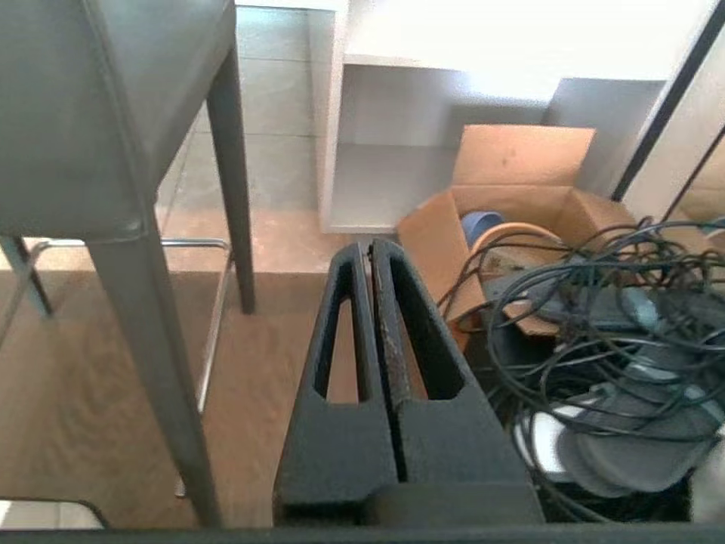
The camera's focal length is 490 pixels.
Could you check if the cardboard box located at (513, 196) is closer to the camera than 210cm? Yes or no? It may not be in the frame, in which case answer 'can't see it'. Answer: Yes.
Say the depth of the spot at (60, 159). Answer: Approximately 25.4cm.
